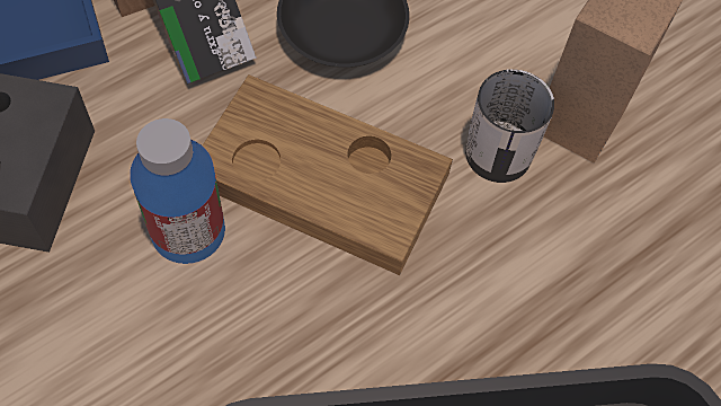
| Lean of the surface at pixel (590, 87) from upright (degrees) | 0 deg |
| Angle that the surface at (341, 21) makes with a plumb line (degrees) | 90 deg |
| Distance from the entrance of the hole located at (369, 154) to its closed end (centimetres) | 1.5 centimeters |
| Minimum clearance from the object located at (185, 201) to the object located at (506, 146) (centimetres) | 17.4 centimeters |
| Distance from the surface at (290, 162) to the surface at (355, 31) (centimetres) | 13.6 centimeters |
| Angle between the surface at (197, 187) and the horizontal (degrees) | 63 deg |
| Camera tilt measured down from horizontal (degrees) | 62 deg |
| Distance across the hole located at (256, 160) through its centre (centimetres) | 3.3 centimeters |
